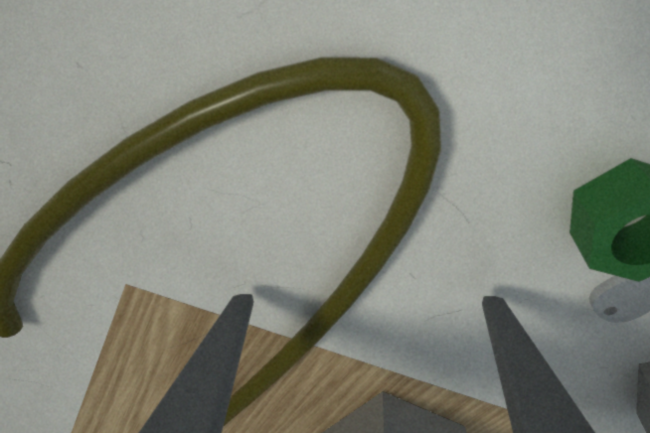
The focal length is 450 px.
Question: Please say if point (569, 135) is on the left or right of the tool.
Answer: right

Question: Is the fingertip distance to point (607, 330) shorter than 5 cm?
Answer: No.

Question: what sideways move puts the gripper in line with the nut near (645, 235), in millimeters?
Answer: 72 to the right

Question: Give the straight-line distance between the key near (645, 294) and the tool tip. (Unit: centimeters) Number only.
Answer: 8.2

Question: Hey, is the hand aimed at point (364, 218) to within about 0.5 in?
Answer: No.

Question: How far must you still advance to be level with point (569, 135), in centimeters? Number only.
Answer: 0.5

